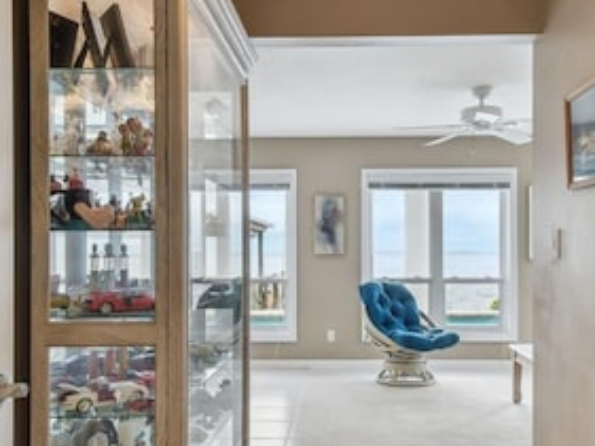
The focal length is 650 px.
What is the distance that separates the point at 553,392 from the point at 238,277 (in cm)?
142

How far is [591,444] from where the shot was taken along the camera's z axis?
220 cm

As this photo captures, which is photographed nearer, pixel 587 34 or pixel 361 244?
pixel 587 34

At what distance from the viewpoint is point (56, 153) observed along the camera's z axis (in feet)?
5.89

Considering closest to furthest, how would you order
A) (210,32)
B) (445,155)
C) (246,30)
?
(210,32) < (246,30) < (445,155)

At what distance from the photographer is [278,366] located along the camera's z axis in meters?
6.96

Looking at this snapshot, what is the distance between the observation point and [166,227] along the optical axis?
1720mm

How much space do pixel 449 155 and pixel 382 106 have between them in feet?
5.59

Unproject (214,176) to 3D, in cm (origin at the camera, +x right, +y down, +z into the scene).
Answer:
(-28, -16, 231)

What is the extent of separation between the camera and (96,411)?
179 centimetres

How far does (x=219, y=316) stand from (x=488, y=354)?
206 inches

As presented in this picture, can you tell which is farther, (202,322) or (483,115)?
(483,115)

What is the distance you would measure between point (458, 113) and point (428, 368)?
262 centimetres

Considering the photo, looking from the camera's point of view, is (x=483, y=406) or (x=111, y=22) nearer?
(x=111, y=22)

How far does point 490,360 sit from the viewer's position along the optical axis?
6.88m

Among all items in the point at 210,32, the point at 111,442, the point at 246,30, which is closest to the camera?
the point at 111,442

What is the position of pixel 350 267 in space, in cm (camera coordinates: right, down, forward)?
(60, 50, 706)

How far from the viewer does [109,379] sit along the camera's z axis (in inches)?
70.4

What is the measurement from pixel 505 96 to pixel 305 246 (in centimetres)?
275

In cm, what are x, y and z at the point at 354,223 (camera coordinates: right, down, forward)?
(64, 1, 708)

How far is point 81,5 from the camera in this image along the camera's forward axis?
1796 mm

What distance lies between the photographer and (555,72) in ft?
8.59

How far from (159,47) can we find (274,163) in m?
5.50
